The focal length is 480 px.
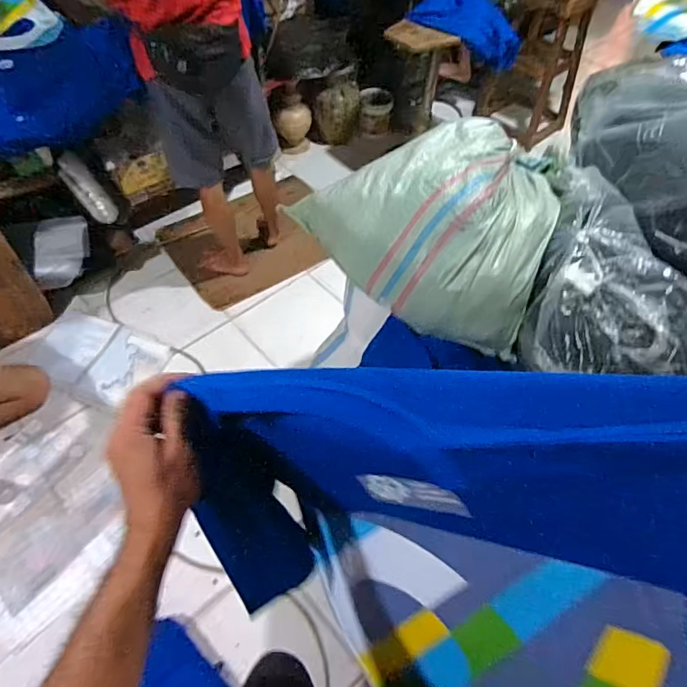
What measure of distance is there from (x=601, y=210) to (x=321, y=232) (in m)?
0.634

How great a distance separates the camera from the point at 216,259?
2099 mm

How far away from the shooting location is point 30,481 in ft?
4.932

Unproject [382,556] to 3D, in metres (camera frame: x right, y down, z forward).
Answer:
(0.043, 0.240, 0.536)

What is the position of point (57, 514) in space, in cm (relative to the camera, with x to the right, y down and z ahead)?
(-88.5, 52.8, 147.0)

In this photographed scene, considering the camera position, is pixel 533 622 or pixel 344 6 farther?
pixel 344 6

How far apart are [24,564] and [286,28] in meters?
2.328

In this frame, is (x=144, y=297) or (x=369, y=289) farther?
(x=144, y=297)

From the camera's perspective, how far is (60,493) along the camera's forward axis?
1.490 m

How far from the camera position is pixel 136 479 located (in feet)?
1.245

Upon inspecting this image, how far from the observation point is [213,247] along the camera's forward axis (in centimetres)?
213.0

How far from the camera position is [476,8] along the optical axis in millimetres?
2009

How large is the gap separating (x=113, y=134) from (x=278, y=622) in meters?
1.814

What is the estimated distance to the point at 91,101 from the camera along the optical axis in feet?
5.675

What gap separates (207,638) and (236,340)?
99.4 centimetres

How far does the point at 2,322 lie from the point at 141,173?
31.44 inches

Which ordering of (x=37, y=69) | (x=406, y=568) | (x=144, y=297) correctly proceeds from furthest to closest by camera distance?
(x=144, y=297)
(x=37, y=69)
(x=406, y=568)

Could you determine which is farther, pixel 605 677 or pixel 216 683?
pixel 216 683

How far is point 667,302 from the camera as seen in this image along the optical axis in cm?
86.7

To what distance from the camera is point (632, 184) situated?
1140mm

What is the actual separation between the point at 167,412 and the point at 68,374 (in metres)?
1.534

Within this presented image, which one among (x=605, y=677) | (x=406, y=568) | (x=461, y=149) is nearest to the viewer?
(x=605, y=677)

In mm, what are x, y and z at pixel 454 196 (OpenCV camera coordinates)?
(235, -312, 1007)
